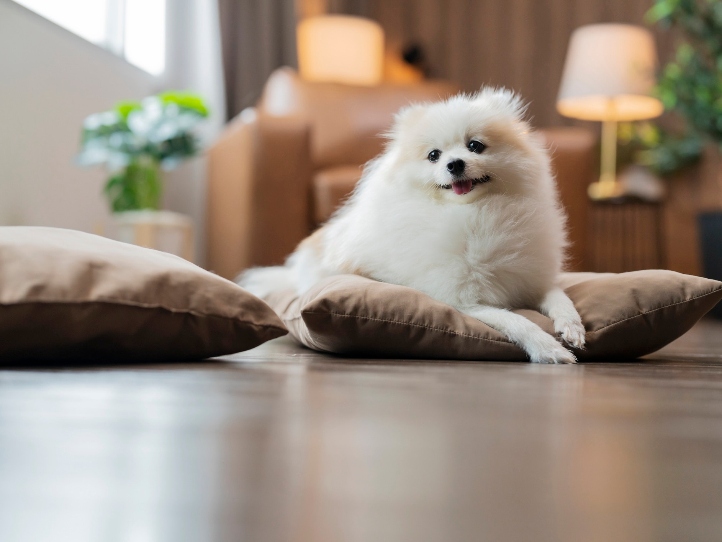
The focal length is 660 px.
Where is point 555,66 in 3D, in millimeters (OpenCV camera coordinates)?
(1386, -1459, 4709)

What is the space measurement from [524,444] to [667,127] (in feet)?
14.6

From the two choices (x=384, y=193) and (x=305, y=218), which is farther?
(x=305, y=218)

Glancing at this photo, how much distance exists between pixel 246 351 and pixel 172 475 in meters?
0.82

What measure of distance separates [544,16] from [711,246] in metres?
2.14

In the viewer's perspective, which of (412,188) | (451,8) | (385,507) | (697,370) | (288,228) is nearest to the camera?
(385,507)

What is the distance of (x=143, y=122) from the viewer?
2.97 metres

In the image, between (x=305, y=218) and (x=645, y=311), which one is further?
(x=305, y=218)

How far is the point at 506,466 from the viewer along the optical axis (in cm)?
47

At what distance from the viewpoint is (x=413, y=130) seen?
128cm

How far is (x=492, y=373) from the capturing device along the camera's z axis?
0.94 metres

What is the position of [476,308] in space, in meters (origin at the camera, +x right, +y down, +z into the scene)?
(0.20, 0.07, 1.16)

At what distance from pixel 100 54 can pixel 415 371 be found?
2995 millimetres

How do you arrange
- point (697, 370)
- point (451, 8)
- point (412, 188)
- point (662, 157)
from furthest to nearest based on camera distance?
point (451, 8) → point (662, 157) → point (412, 188) → point (697, 370)

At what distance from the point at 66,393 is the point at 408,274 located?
65 cm

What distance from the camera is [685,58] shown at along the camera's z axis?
3.91 meters

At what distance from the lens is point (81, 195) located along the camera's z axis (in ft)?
10.6

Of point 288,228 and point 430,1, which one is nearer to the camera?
point 288,228

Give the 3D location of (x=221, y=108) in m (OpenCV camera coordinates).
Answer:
(-0.88, -1.03, 4.20)

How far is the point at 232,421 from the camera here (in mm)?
605

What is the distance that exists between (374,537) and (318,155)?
10.2 feet

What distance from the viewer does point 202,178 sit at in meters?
4.16

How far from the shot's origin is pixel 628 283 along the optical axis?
1.18 meters
